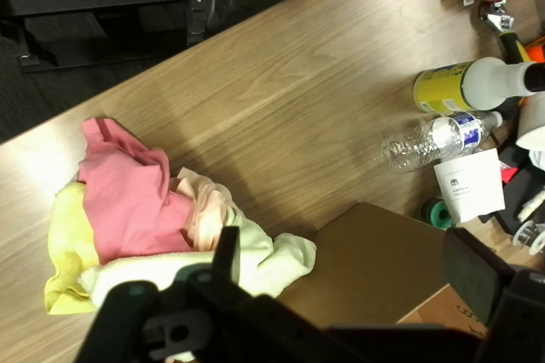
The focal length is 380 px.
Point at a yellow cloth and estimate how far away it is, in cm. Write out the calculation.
Position in the image: (70, 222)
Edge pixels: (69, 314), (77, 182)
Apparent size = √((77 − 69)² + (314 − 182)²) = 132 px
True size ≈ 16.1 cm
Depth = focal length × true size / apparent size = 380 × 16.1 / 132 = 46.3 cm
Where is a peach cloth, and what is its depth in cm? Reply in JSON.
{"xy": [208, 207], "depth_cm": 42.3}
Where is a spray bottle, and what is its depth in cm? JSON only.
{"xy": [476, 85], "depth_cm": 50.9}
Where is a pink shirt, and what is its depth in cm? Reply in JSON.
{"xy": [130, 201], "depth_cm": 40.3}
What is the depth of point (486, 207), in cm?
60.5
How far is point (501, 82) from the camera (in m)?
0.486
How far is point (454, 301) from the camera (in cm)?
48.9
